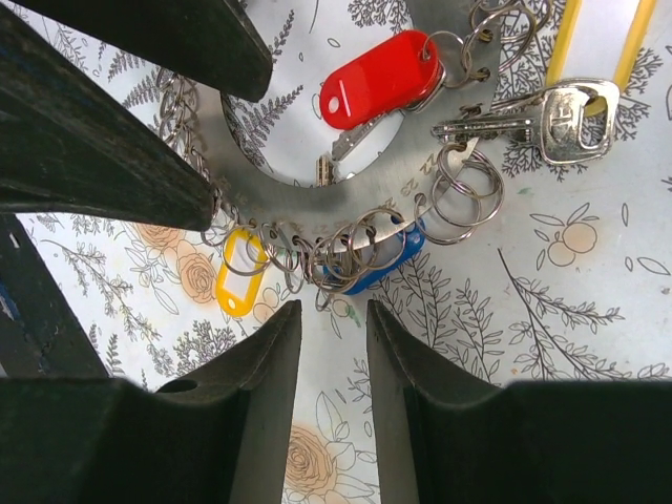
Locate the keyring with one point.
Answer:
(417, 159)

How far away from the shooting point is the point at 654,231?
0.124 meters

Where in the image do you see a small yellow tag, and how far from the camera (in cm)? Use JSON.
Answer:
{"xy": [238, 276], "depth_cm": 20.0}

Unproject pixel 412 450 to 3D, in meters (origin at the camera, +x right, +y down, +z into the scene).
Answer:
(0.012, 0.030, 0.064)

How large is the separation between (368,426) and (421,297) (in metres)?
0.068

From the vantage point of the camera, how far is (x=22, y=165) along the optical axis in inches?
2.79

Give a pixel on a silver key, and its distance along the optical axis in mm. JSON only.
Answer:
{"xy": [546, 118], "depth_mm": 130}

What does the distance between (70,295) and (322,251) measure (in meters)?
0.197

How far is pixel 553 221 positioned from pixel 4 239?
13.87 inches

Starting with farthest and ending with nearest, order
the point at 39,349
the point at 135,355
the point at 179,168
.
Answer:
1. the point at 39,349
2. the point at 135,355
3. the point at 179,168

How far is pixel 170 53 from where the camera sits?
0.338 ft

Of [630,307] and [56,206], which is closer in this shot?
[56,206]

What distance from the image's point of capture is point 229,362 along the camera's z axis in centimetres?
8.8

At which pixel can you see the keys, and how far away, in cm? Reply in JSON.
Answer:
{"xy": [384, 76], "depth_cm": 14.3}

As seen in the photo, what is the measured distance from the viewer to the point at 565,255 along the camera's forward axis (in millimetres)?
136

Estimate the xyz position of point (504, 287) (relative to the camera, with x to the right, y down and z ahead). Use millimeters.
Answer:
(60, 11, 147)

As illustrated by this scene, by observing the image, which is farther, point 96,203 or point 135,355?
point 135,355

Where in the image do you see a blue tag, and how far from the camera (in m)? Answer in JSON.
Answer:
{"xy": [384, 263], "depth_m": 0.162}

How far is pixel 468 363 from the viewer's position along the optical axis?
0.158 meters

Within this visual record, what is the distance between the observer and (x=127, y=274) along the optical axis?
237 mm

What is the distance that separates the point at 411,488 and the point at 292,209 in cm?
12.6

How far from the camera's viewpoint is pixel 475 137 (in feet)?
0.456
